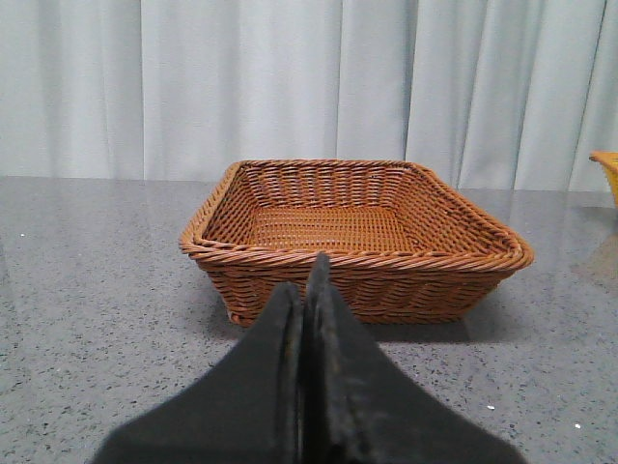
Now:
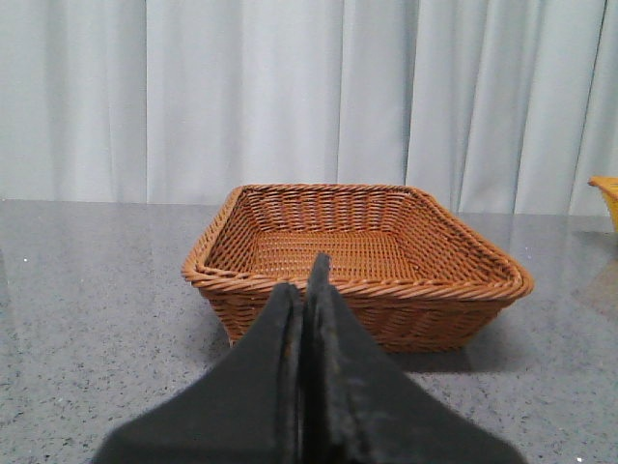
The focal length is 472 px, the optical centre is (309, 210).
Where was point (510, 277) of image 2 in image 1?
[510, 249]
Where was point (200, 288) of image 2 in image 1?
[197, 260]
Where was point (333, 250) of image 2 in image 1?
[332, 225]
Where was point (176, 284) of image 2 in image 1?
[174, 258]
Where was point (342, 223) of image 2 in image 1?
[341, 199]
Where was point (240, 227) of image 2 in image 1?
[238, 202]
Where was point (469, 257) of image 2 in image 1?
[469, 230]
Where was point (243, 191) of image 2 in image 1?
[241, 167]
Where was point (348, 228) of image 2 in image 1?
[347, 204]
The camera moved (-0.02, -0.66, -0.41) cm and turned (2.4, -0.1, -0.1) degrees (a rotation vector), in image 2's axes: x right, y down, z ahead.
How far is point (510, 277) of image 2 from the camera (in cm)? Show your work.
Match in image 1: (510, 249)
Lens distortion: small
Corrected for the turn = (510, 249) rotated by (-2.4, 0.1, 0.1) degrees = (512, 269)
Shift in y = 269 − 277 = -8 px, too small to triangulate
Depth by eye ≈ 33.6 cm
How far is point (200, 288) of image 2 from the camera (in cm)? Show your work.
Match in image 1: (197, 260)
Lens distortion: small
Corrected for the turn = (197, 260) rotated by (-2.4, 0.1, 0.1) degrees = (197, 280)
Shift in y = 280 − 288 = -8 px, too small to triangulate
Depth by eye ≈ 30.1 cm
